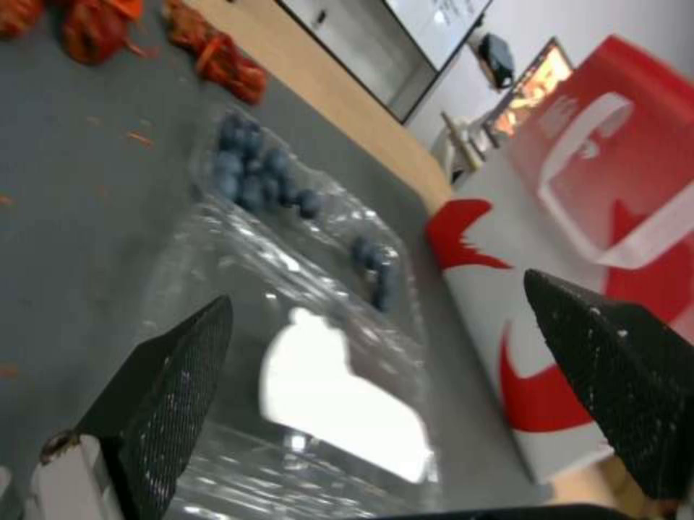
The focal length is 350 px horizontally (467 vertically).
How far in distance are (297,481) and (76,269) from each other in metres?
0.13

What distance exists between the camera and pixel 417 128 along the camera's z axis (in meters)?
3.18

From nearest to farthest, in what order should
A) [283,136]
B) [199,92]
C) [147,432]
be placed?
[147,432]
[199,92]
[283,136]

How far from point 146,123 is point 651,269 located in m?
0.43

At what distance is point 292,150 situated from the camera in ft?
1.18

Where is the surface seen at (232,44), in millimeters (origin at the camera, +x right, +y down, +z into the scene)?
(-103, -148, 314)

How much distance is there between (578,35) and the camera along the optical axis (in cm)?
299.2

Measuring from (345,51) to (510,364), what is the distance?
2870 millimetres

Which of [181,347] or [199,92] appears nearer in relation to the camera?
[181,347]

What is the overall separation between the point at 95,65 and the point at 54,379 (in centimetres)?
16.6

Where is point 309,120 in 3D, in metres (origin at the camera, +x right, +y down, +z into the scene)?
(-0.046, -0.132, 0.432)

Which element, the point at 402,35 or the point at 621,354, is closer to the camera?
the point at 621,354

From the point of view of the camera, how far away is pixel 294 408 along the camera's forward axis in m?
0.16

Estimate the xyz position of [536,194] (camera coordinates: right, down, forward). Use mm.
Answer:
(226, -62, 415)

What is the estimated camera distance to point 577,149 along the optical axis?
37.1cm

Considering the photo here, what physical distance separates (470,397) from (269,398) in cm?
26.9

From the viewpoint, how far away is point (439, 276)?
47.9cm

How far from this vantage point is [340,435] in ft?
0.55

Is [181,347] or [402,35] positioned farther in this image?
[402,35]

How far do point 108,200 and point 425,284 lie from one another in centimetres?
33.3

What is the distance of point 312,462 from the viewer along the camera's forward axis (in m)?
0.19

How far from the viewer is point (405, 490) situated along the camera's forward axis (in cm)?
22.3

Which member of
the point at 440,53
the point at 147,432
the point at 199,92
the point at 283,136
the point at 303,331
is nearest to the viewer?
the point at 147,432
